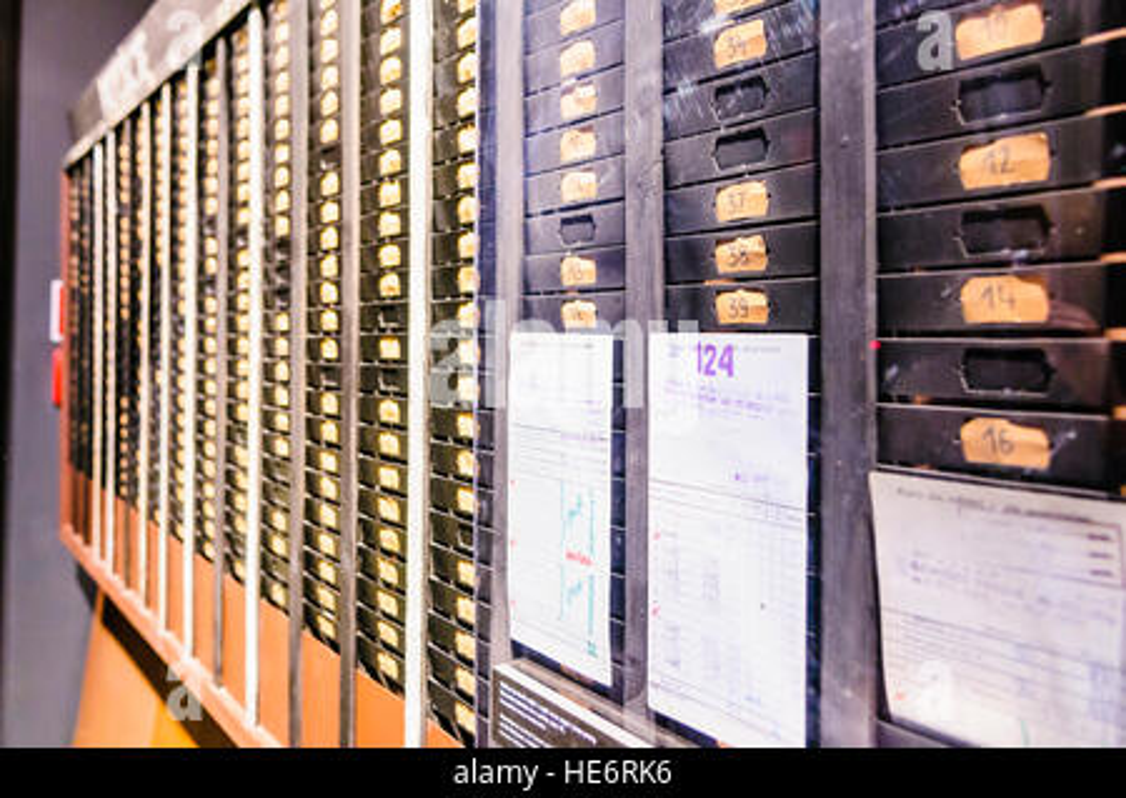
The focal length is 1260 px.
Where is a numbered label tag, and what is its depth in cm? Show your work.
Location: (1007, 161)
Edge pixels: (959, 173), (1049, 151)
Span in pixels = √((1049 − 959)² + (173 − 151)²) = 93 px
True span ≈ 4.4 cm
Depth = focal length × true span ÷ span in pixels = 1260 × 4.4 ÷ 93 = 59.6 cm
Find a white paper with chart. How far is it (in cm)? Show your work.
Location: (729, 536)
Edge pixels: (724, 336), (734, 741)
Span in pixels = √((734 − 724)² + (741 − 336)²) = 405 px
True span ≈ 22.4 cm
Depth = focal length × true span ÷ span in pixels = 1260 × 22.4 ÷ 405 = 69.7 cm
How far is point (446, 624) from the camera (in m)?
0.924
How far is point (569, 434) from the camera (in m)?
0.790
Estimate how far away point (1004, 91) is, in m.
0.592
